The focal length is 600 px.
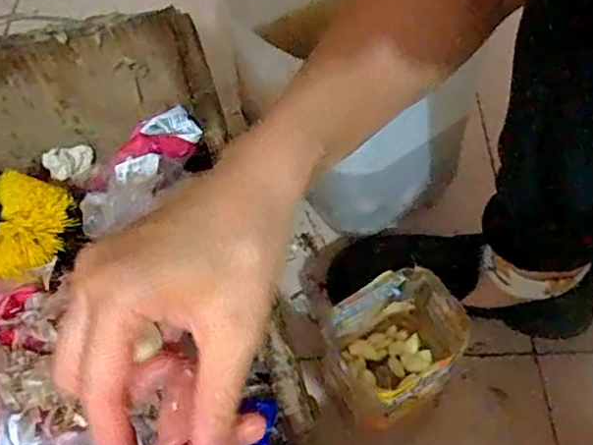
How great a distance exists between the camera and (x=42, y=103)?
0.54m

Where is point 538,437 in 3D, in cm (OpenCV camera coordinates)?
(21.1, 18.7, 52.2)

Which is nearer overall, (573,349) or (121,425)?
(121,425)

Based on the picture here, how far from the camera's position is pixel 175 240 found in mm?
235

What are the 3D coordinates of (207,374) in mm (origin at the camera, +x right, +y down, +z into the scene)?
(-34, 58, 234)

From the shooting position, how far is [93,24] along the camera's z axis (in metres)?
0.48

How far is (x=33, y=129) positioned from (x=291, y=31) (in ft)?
0.89

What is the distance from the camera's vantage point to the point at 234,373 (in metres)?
0.24

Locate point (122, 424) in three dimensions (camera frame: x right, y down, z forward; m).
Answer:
(-0.066, 0.077, 0.232)

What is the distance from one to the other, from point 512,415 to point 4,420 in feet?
1.33

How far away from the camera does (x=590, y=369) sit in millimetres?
539

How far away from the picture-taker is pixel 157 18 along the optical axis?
481mm

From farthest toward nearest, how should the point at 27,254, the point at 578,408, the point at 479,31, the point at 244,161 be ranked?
the point at 578,408 → the point at 27,254 → the point at 479,31 → the point at 244,161

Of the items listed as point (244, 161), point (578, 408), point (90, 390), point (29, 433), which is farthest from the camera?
point (578, 408)

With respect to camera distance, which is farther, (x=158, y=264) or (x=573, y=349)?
(x=573, y=349)

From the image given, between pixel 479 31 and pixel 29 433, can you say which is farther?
pixel 29 433

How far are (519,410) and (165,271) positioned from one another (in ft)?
1.38

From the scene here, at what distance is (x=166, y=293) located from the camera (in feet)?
0.74

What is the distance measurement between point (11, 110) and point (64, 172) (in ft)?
0.23

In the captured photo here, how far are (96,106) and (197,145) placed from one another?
99mm

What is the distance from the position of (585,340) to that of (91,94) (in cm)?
49.5

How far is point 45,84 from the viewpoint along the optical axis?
0.52 m

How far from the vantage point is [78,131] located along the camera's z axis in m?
0.57
